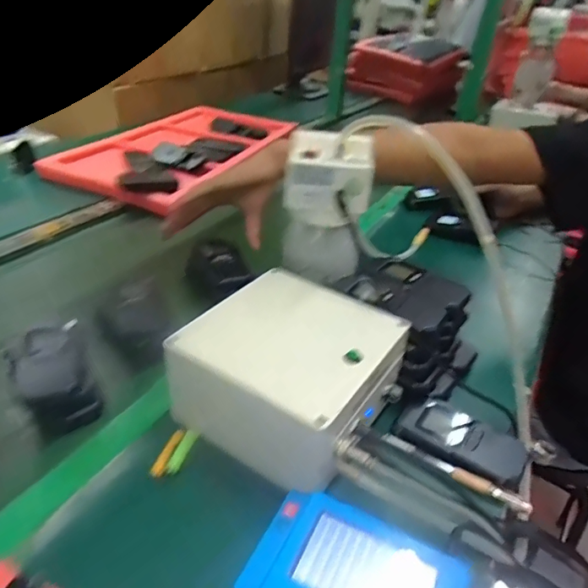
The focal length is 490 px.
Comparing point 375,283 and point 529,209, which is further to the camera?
point 529,209

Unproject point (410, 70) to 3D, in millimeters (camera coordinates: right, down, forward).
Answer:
(378, -727, 1580)

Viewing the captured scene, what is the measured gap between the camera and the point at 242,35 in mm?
1466

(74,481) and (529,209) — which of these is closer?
(74,481)

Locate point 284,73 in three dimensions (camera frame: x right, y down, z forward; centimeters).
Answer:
(-3.1, -71.0, 156.1)

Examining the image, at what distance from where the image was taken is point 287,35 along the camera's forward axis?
145.0 centimetres

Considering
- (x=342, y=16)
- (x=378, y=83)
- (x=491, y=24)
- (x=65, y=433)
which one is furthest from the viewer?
(x=378, y=83)

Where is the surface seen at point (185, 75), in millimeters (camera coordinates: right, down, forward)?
(-319, -641, 1425)

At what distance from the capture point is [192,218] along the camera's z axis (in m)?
0.66

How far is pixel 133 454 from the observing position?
1.407ft

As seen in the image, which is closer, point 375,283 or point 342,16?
point 375,283

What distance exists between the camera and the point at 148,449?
434 millimetres

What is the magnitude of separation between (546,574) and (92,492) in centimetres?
63.1

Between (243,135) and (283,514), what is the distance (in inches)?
37.04

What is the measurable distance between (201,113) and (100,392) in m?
0.93

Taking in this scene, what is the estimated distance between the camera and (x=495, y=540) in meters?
0.38

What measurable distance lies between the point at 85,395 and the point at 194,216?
28.8 centimetres

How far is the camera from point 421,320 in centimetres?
47.5

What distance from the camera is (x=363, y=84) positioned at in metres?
1.69

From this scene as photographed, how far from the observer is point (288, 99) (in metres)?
1.69

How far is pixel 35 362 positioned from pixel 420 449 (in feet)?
1.21

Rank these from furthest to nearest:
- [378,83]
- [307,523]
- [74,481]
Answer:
[378,83] → [74,481] → [307,523]

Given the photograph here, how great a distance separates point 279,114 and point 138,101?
575mm
